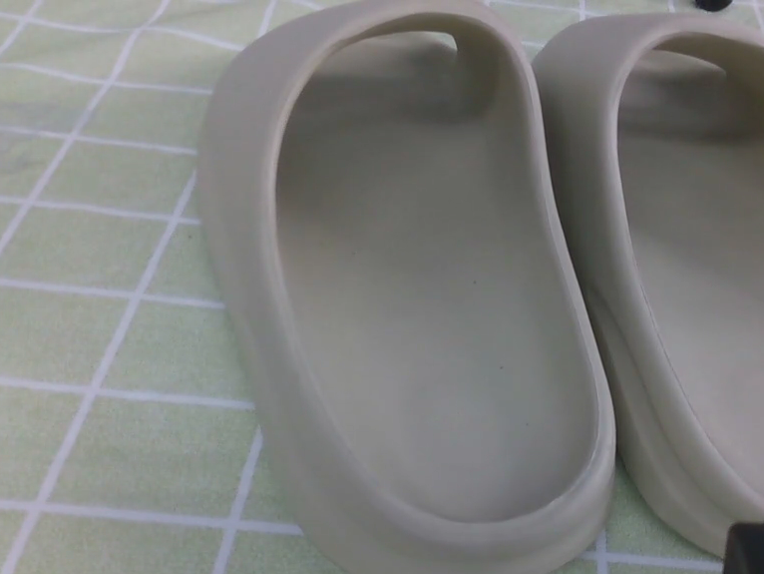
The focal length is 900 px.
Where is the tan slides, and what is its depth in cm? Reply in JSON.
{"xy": [573, 289], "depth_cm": 27.1}
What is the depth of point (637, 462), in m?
0.275
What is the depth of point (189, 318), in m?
0.318
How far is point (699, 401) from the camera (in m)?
0.293
